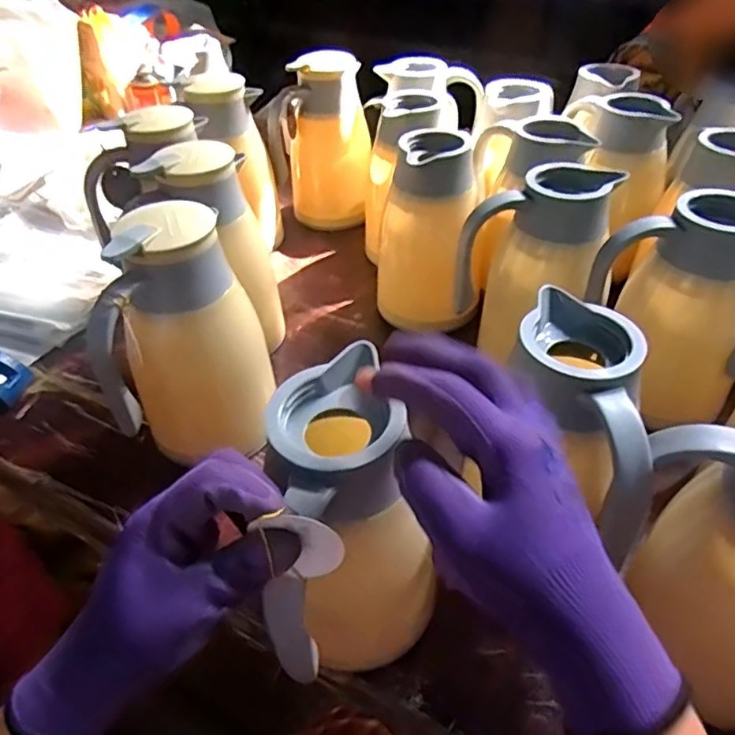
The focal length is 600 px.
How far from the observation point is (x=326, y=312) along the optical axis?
2.709 ft

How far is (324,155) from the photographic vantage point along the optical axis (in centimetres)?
94.5

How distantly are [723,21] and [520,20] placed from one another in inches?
38.81

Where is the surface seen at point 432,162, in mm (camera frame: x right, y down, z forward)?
(74, -233, 675)

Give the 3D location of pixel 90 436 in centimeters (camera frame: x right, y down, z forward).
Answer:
(-31.4, 7.8, 67.5)

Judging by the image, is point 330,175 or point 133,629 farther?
point 330,175

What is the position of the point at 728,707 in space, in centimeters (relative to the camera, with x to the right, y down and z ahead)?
(25.6, 24.2, 42.2)

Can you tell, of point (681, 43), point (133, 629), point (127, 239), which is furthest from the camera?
point (681, 43)

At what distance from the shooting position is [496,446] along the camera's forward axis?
0.252 meters

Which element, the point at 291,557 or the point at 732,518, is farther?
the point at 732,518

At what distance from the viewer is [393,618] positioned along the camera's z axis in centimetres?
42.5

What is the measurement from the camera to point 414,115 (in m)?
0.789

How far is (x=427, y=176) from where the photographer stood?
682 millimetres

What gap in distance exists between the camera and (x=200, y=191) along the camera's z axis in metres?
0.631

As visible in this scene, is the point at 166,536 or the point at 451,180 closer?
the point at 166,536

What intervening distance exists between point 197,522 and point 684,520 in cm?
33.1

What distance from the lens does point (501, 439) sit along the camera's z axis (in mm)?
253

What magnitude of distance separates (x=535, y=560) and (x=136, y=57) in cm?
124.9

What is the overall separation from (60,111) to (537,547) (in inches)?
47.32

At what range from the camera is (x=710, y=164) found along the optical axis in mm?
683

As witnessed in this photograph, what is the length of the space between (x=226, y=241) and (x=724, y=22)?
132.0 cm

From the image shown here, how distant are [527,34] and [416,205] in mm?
1879

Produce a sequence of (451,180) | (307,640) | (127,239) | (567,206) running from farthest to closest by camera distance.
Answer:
1. (451,180)
2. (567,206)
3. (127,239)
4. (307,640)
